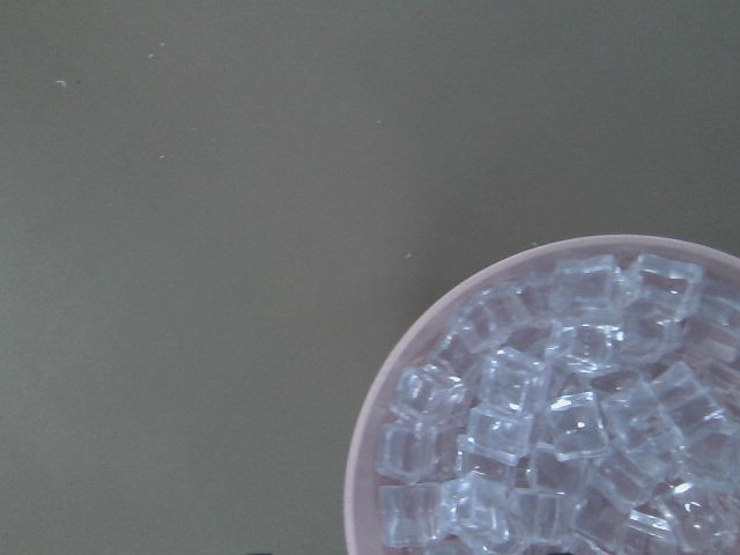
Question: What's the depth to pixel x=488, y=303 in inches? Format: JSON
Answer: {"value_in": 8.9}

Question: Determine the distance from pixel x=32, y=251 to pixel x=380, y=376. (in inches) Format: JSON
Answer: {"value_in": 10.0}

Question: What is the direct line distance between pixel x=695, y=220 and pixel x=488, y=303 in inches? Format: JSON
Answer: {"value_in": 5.7}

Question: Relative to the camera, is pixel x=604, y=504 farther off than pixel x=695, y=220? Format: JSON
Answer: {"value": false}

Question: Is the gap between the camera and pixel x=276, y=106 smaller than 20 inches? Format: JSON
Answer: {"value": true}

Question: Quick one: pixel x=380, y=376 or pixel x=32, y=251, which is farther out from the camera? Format: JSON
Answer: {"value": "pixel x=32, y=251"}

